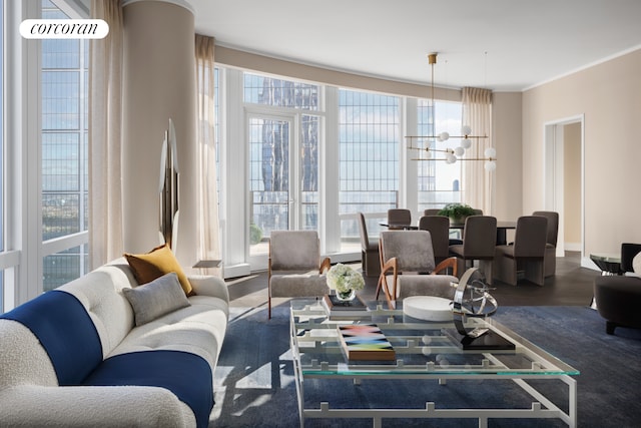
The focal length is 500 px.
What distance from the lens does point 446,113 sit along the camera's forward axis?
908 cm

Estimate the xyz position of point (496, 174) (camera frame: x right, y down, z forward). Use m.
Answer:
(3.21, -0.71, 9.16)

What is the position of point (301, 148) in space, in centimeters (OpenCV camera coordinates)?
(-28, -99, 761)

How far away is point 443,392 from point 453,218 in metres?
4.00

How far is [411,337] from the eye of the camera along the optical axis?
8.89ft

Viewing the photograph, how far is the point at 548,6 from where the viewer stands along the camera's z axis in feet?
16.8

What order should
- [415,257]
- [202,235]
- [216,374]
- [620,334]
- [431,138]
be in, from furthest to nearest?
[431,138] → [202,235] → [415,257] → [620,334] → [216,374]

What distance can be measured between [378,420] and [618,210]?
6.12 m

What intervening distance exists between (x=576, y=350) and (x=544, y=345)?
22cm

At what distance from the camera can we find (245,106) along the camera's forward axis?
6.89m

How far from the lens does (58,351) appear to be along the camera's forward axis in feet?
6.40

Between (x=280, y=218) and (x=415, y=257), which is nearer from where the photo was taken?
(x=415, y=257)

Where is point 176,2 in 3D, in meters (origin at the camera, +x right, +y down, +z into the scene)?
(-1.39, -2.05, 4.86)

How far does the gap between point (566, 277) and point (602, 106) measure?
2544 mm

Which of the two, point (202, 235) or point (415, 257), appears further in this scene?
point (202, 235)

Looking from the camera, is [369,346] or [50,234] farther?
[50,234]

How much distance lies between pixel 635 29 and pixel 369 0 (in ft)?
10.9

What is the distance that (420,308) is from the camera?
3.06 m

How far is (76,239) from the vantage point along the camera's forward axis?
4066 mm

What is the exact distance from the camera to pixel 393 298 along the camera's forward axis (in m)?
4.27

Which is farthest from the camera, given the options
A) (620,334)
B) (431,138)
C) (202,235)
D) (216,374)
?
(431,138)

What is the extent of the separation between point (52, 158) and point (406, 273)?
343 centimetres

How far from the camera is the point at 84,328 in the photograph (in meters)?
2.26
